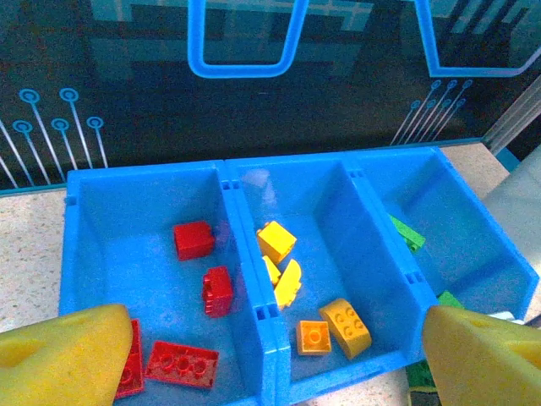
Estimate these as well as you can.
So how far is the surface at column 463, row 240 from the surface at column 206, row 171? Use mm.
roughly 335 millimeters

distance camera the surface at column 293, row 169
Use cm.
Close to 38.8 centimeters.

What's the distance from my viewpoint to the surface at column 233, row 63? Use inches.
About 15.5 inches from the camera.

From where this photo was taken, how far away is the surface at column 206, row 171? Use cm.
The surface at column 206, row 171 sits about 34.8 centimeters away.

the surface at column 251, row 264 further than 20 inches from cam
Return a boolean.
false

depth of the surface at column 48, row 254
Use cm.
I'd say 37.2 centimeters.

